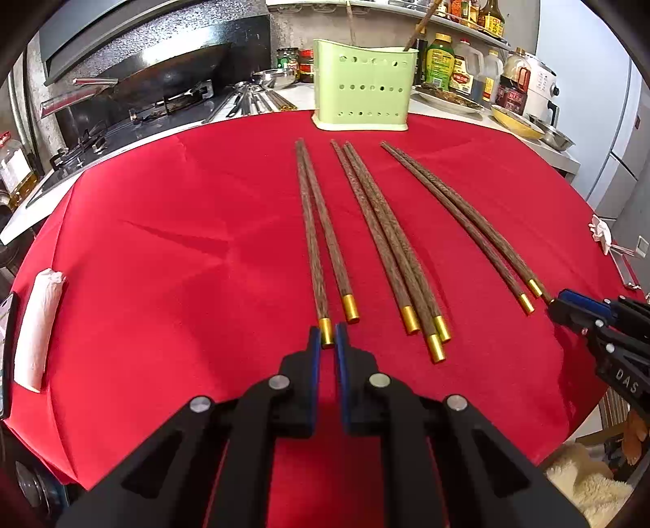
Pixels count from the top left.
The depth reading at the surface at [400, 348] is 12.9 cm.
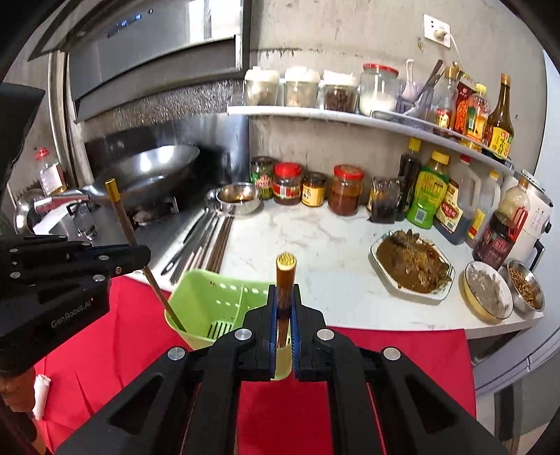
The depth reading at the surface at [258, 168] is 59.2 cm.
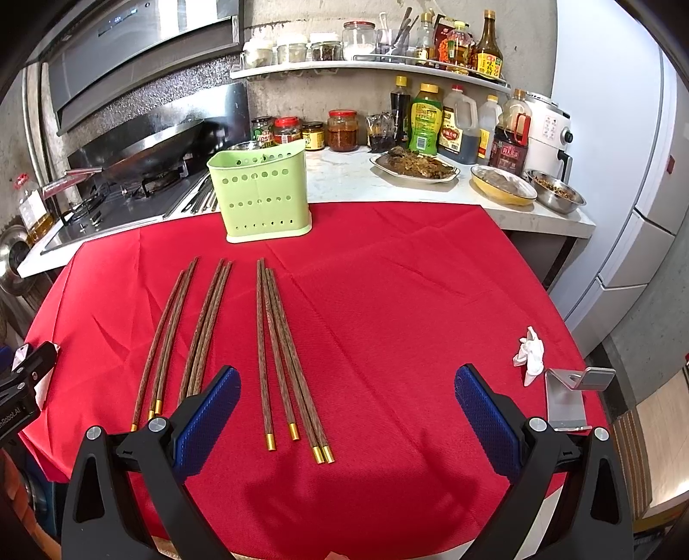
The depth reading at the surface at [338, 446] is 20.2 cm.
